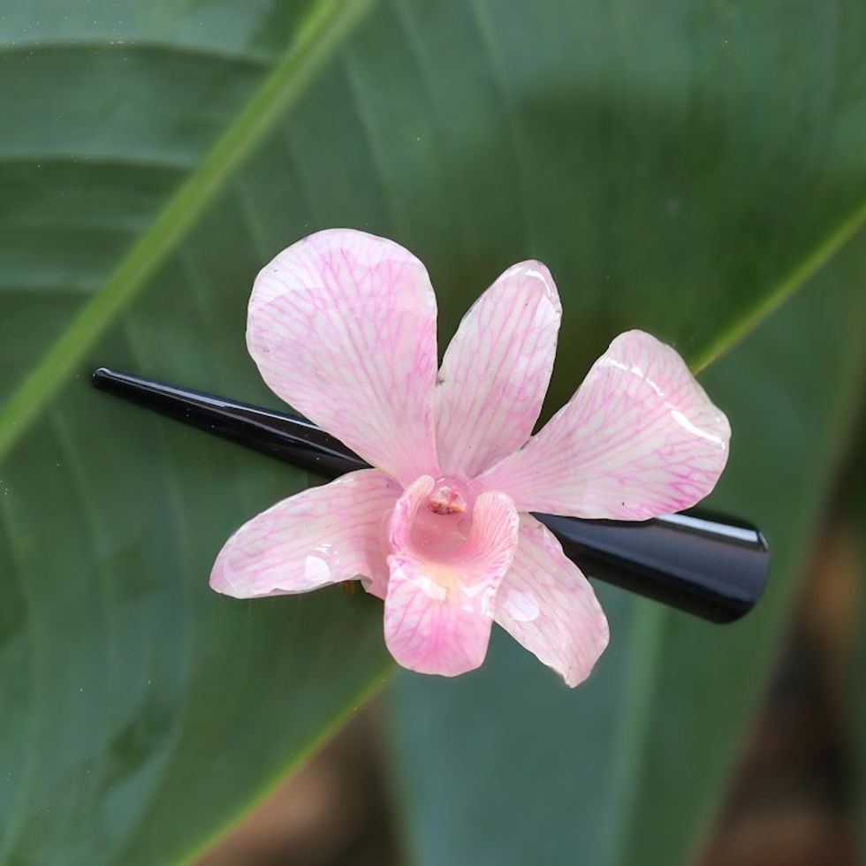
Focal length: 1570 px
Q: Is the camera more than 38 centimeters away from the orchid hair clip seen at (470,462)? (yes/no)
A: No
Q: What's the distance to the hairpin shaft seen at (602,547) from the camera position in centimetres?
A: About 22.3 centimeters
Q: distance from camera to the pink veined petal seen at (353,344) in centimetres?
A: About 20.3 centimeters
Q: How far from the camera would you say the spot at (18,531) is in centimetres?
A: About 22.4 centimeters
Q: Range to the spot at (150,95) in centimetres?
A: About 22.5 centimeters
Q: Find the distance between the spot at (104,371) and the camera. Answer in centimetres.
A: About 22.2 centimeters
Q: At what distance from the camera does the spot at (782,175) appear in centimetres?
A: About 24.3 centimeters
